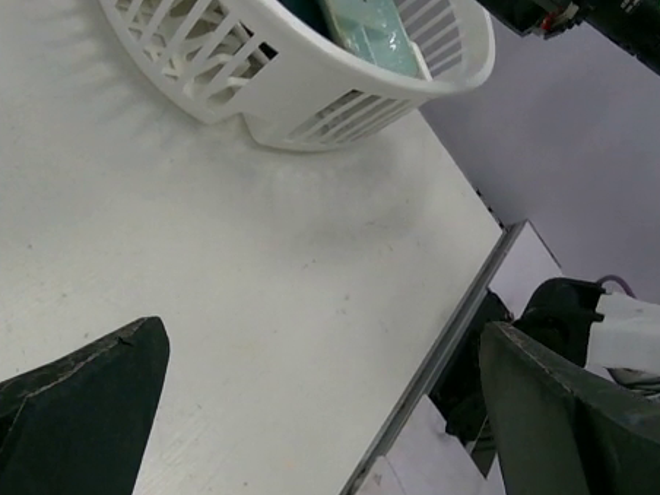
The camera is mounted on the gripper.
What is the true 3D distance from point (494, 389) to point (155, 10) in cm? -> 45.0 cm.
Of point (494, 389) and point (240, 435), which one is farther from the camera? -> Point (240, 435).
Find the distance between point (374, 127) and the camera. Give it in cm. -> 59.1 cm.
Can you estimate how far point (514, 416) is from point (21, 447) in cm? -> 9.1 cm.
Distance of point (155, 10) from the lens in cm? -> 47.7 cm.
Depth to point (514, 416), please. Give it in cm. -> 11.7 cm.
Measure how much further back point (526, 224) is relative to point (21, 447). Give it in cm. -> 75.8 cm.
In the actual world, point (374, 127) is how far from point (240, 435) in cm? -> 33.1 cm.
